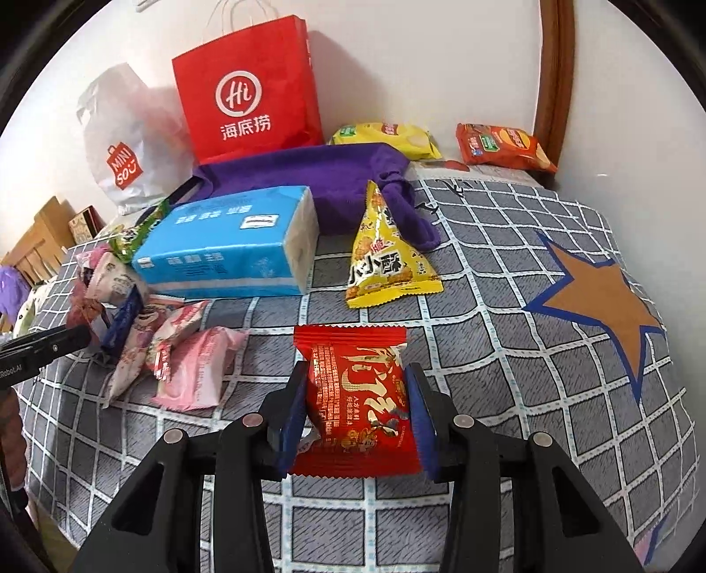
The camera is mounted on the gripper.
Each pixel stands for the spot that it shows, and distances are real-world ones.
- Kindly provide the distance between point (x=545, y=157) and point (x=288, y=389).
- ~0.565 m
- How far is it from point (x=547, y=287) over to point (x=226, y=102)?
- ~0.506 m
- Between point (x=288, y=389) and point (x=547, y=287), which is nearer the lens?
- Point (x=288, y=389)
